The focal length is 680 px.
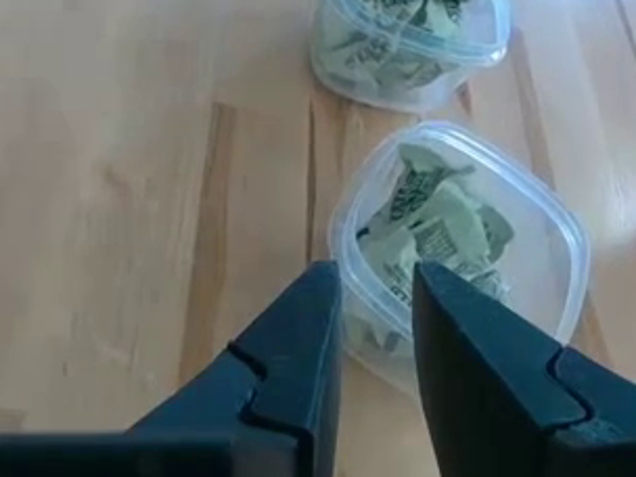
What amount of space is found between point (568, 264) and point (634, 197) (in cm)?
14.3

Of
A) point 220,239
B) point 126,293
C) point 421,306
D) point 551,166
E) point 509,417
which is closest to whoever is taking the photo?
point 509,417

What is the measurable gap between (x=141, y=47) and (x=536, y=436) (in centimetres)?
26.6

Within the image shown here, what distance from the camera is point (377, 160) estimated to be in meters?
0.246

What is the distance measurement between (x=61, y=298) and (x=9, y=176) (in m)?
0.049

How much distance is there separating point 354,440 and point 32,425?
105mm

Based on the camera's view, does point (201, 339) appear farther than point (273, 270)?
No

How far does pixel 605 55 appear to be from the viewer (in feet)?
1.365

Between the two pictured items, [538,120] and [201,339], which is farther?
[538,120]

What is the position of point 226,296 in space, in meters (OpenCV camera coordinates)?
(-0.033, 0.020, 0.250)

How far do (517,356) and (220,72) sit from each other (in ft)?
0.813

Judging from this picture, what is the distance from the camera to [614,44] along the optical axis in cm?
42.7

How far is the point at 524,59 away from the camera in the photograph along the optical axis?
1.256ft

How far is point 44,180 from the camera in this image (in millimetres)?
245

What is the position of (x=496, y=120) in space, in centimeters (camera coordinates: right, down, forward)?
(9.3, -6.2, 34.9)

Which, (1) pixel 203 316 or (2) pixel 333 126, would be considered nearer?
(1) pixel 203 316

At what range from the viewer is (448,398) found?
3.48 inches

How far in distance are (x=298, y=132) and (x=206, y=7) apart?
0.077 meters

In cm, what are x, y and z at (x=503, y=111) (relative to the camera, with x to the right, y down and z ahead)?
(9.8, -6.7, 35.5)

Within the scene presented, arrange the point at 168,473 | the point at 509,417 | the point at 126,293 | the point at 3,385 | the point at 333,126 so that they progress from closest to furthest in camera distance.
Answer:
the point at 168,473
the point at 509,417
the point at 3,385
the point at 126,293
the point at 333,126

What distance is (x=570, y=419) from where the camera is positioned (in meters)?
0.061

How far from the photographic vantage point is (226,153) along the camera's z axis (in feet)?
0.916

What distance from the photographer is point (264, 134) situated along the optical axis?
29.1 centimetres
